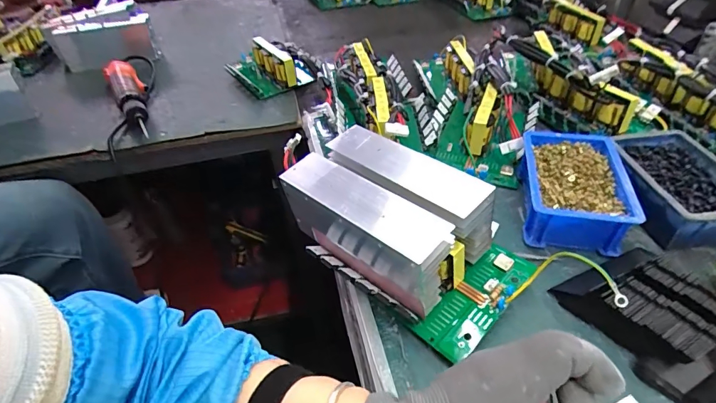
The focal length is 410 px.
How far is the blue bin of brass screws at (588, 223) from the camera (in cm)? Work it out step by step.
Edge pixels: (524, 214), (645, 215)
Physical span ≈ 13.3 cm
Span in pixels = √((645 - 524)² + (215 - 214)²) = 121 px
Depth = focal length · physical span / span in pixels = 410 · 13.3 / 121 = 45.1 cm
